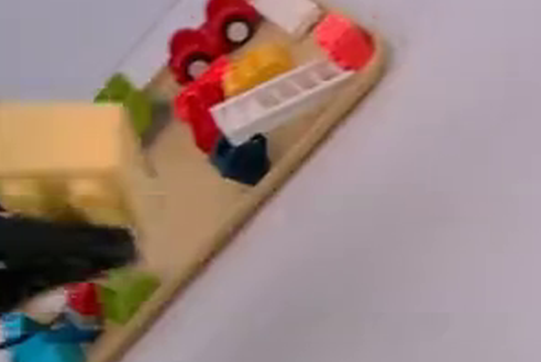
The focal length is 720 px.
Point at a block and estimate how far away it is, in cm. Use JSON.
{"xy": [266, 59], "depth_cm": 57.1}
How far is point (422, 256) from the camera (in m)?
0.40
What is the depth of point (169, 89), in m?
0.69
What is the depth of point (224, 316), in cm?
47.9
